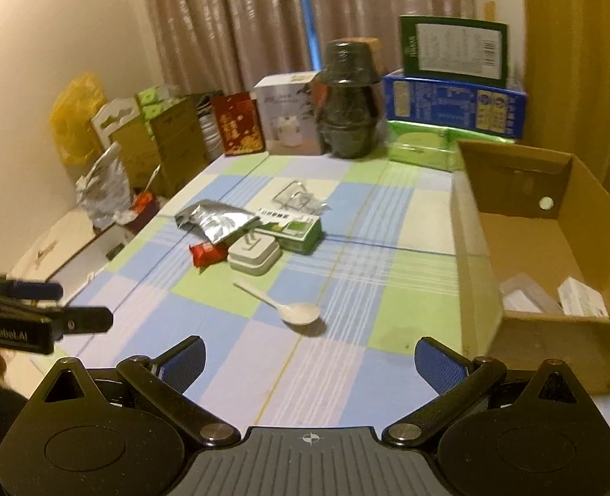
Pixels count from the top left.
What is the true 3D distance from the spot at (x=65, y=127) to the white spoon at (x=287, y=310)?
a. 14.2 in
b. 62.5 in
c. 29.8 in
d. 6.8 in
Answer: b. 62.5 in
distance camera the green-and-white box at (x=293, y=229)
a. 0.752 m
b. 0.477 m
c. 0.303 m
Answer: b. 0.477 m
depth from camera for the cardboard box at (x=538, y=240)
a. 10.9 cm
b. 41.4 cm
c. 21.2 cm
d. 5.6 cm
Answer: b. 41.4 cm
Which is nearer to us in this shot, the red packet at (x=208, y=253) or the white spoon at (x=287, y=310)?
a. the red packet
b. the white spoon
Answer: b. the white spoon
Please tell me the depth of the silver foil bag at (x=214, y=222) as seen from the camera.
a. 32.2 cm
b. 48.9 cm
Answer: b. 48.9 cm
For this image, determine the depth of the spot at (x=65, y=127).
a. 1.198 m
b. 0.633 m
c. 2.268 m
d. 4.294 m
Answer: a. 1.198 m
